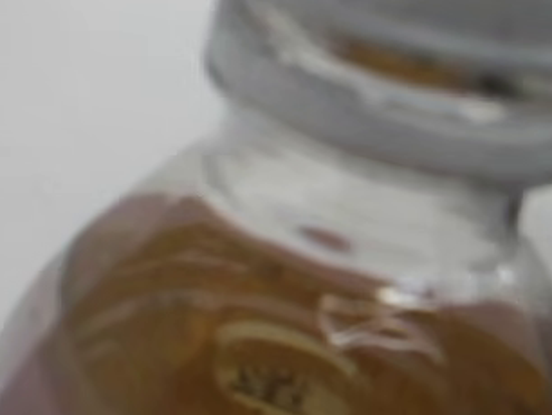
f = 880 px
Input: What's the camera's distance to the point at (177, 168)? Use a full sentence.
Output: The distance between the lens and the point at (177, 168) is 428 millimetres.
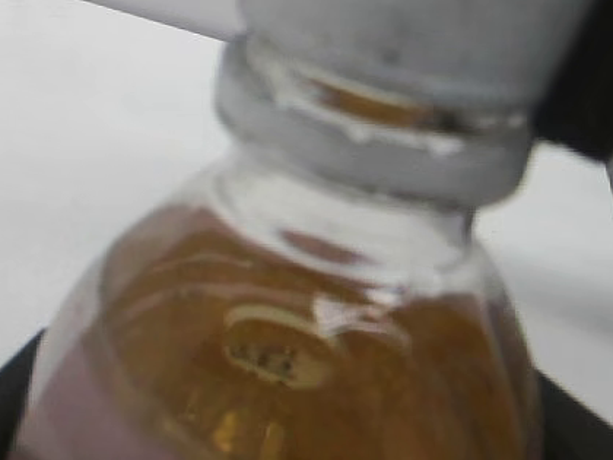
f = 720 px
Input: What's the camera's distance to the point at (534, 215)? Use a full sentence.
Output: The distance between the lens and the point at (534, 215) is 497 millimetres.
